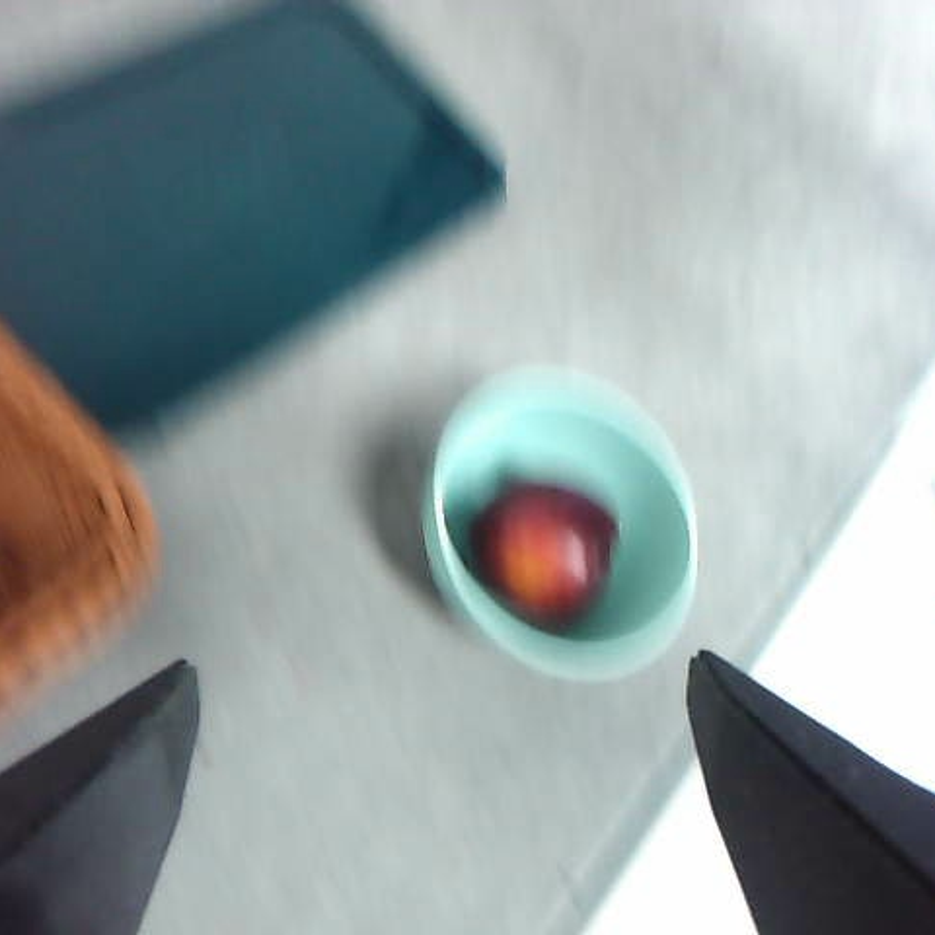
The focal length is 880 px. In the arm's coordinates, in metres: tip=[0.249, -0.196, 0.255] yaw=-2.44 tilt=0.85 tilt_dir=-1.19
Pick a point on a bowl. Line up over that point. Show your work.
Bowl: at (534, 423)
Spot straight below the gripper: (237, 810)
Error right in the image: about 0.113 m
Error up in the image: about 0.163 m
Image right, in the arm's axes = (cos(yaw), sin(yaw)) = (cos(-2.44), sin(-2.44)) = (-0.764, -0.645)
Image up, in the arm's axes = (-sin(yaw), cos(yaw)) = (0.645, -0.764)
Move = error right * image right + error up * image up = 0.113 * (-0.764, -0.645) + 0.163 * (0.645, -0.764) = (0.019, -0.197) m
New position = tip + move = (0.249, -0.196) + (0.019, -0.197) = (0.268, -0.393) m
Distance to move = sqrt(0.019^2 + (-0.197)^2) = 0.198 m
Lined up before moving (within 0.02 m)? 0.198 >= 0.02, so no
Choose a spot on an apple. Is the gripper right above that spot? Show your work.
Apple: at (542, 540)
Spot straight below the gripper: (237, 810)
Error right in the image: about 0.102 m
Error up in the image: about 0.096 m
Image right, in the arm's axes = (cos(yaw), sin(yaw)) = (cos(-2.44), sin(-2.44)) = (-0.764, -0.645)
Image up, in the arm's axes = (-sin(yaw), cos(yaw)) = (0.645, -0.764)
Move = error right * image right + error up * image up = 0.102 * (-0.764, -0.645) + 0.096 * (0.645, -0.764) = (-0.016, -0.139) m
New position = tip + move = (0.249, -0.196) + (-0.016, -0.139) = (0.233, -0.335) m
Distance to move = sqrt((-0.016)^2 + (-0.139)^2) = 0.140 m
Lined up (within 0.02 m)? 0.140 >= 0.02, so no
